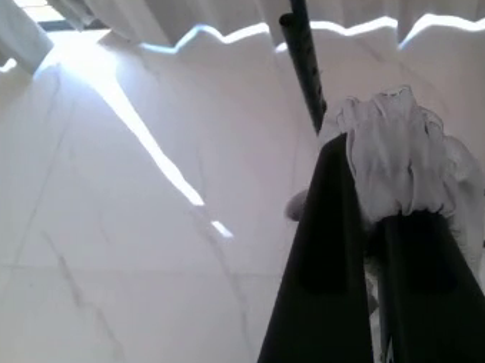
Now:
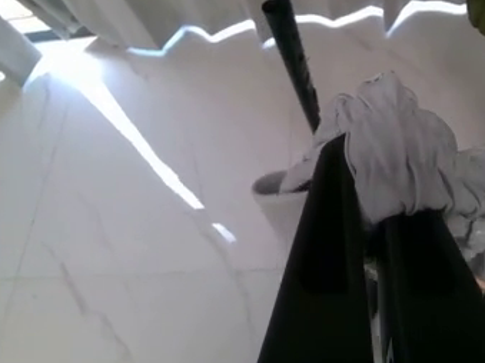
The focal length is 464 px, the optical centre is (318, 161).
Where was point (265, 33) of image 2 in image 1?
[278, 38]
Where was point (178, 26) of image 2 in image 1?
[192, 25]
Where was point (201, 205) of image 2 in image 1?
[201, 201]
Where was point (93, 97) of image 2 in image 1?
[103, 90]
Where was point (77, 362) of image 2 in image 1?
[70, 354]
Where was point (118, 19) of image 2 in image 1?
[132, 14]
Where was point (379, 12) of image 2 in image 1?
[393, 23]
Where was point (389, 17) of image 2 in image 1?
[403, 30]
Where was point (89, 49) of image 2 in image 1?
[102, 41]
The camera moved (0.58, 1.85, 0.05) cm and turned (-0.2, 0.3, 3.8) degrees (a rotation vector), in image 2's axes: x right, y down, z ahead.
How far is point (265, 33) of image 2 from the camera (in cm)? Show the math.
Same point in image 1: (278, 38)
Lens distortion: small
Corrected for the turn = (278, 38) rotated by (0.2, -0.3, -3.8) degrees = (267, 39)
Parallax in y = 39 - 33 = 6 px, too small to triangulate
Depth ~ 152.8 cm
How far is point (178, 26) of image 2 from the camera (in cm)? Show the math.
Same point in image 1: (192, 25)
Lens distortion: small
Corrected for the turn = (192, 25) rotated by (0.2, -0.3, -3.8) degrees = (180, 32)
Parallax in y = 32 - 26 = 6 px, too small to triangulate
Depth ~ 159.0 cm
